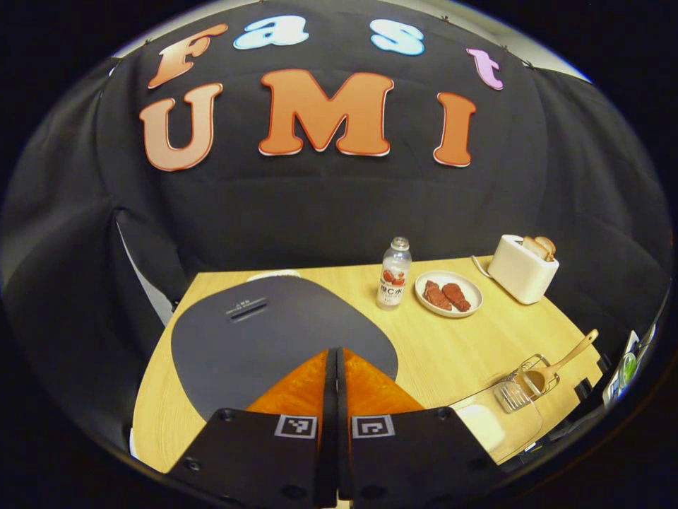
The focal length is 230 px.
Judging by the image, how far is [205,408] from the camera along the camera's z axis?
0.361ft

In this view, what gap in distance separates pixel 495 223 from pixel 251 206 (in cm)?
90.1

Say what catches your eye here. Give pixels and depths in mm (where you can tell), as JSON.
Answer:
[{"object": "wire chopstick holder", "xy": [518, 389]}, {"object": "rice cooker", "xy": [275, 338], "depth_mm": 190}, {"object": "wooden spoon", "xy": [557, 361]}, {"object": "counter", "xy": [444, 353], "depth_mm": 381}]

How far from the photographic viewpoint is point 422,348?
1.305ft

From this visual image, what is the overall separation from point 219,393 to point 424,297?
52.8cm

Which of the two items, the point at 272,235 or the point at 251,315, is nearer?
the point at 251,315

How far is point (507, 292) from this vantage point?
0.580 meters

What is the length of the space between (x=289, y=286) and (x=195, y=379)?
0.165 metres

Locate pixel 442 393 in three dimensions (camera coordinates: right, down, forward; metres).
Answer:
(0.182, 0.272, 0.292)

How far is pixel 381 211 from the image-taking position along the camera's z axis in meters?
0.671

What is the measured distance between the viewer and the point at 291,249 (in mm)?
704

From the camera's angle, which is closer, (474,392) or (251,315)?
(251,315)

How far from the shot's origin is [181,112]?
0.405 m

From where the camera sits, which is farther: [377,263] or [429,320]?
[377,263]

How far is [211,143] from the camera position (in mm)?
484

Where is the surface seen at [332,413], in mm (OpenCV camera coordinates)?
(-2, 77, 74)

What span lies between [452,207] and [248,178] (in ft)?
2.151

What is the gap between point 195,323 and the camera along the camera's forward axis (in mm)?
199
